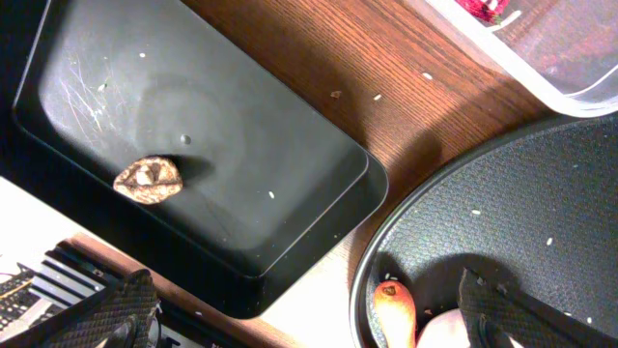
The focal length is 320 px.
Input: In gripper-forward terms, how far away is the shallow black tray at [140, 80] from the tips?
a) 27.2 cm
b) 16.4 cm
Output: b
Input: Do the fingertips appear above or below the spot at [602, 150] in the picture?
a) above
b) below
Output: b
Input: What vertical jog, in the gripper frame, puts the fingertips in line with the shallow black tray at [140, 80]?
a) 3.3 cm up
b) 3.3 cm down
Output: a
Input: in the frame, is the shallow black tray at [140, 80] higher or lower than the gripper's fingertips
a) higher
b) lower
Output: a
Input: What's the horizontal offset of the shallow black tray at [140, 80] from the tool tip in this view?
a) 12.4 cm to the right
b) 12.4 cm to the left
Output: b
